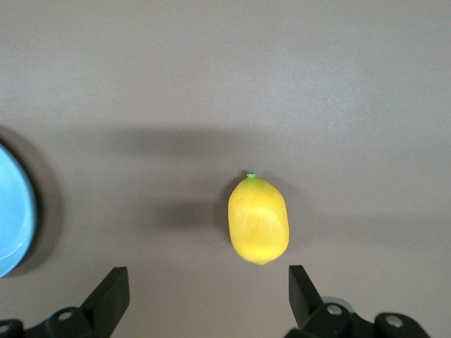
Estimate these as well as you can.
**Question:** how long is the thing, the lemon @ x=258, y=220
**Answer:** About 0.085 meters.

